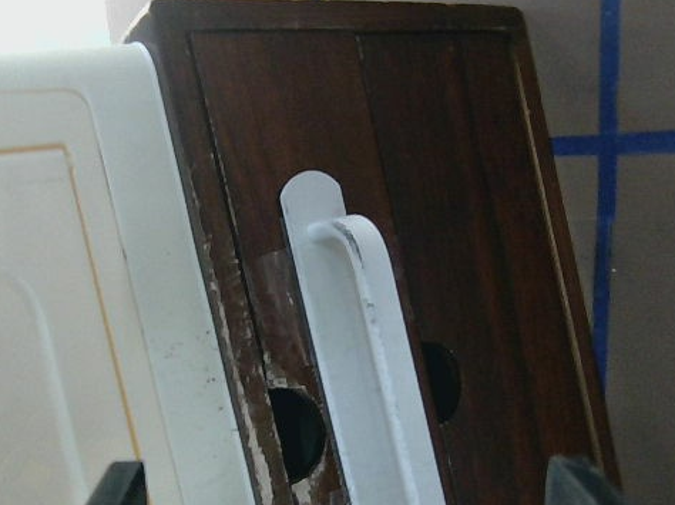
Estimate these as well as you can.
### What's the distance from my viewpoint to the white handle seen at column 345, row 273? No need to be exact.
approx. 26 centimetres

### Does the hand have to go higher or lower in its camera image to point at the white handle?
up

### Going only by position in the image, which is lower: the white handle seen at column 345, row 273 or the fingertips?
the fingertips

